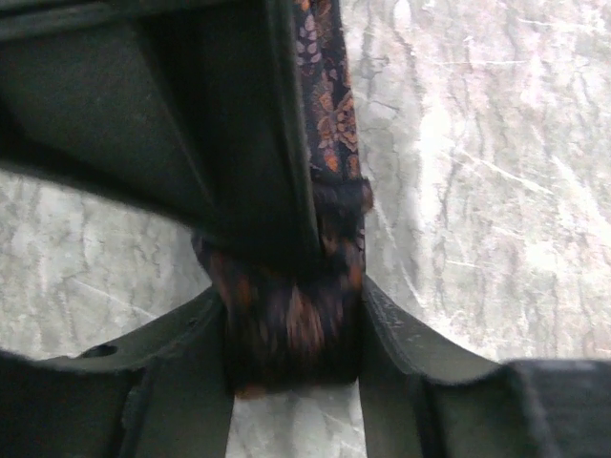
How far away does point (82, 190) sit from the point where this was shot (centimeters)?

Around 8.7 centimeters.

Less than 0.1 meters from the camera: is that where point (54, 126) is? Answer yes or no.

Yes.

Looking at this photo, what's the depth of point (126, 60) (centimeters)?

Around 7.1 centimeters.

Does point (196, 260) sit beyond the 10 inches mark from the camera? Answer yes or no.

No.

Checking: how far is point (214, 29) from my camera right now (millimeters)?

Around 69 millimeters.

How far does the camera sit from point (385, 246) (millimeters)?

Around 160 millimeters.

